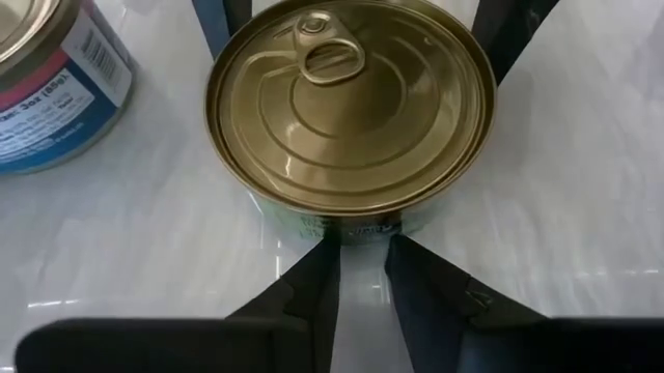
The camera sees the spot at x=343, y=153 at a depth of 8.3 centimetres.
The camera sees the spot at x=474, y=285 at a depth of 7.1 centimetres.
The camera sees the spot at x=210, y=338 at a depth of 3.5 centimetres.
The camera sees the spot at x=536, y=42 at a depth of 14.3 centimetres.
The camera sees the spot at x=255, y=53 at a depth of 9.7 centimetres.
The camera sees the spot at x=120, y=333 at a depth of 3.5 centimetres.
